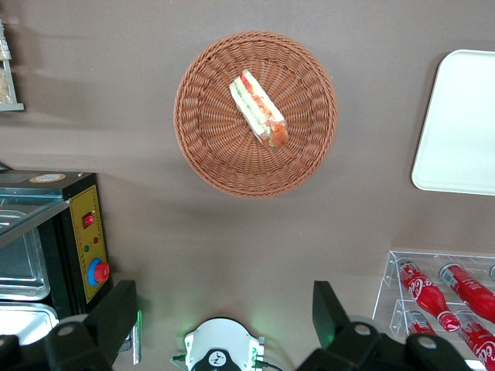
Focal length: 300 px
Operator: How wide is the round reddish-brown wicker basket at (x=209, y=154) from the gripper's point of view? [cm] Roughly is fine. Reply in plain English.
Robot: The round reddish-brown wicker basket at (x=209, y=154) is roughly 29 cm across.
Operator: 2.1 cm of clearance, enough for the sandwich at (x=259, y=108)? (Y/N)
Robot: N.
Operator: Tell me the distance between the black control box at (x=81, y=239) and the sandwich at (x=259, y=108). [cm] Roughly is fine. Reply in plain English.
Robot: The estimated distance from the sandwich at (x=259, y=108) to the black control box at (x=81, y=239) is 42 cm.
